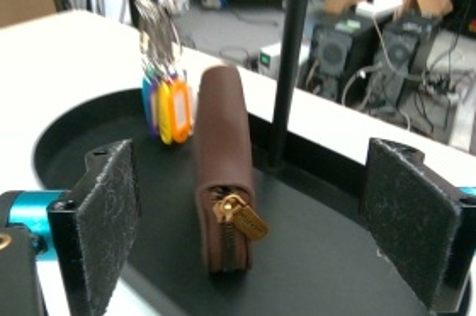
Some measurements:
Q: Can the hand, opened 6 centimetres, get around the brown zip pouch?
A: Yes
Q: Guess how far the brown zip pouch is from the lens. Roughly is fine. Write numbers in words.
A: Fifteen centimetres
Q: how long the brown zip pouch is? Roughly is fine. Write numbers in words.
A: Eleven centimetres
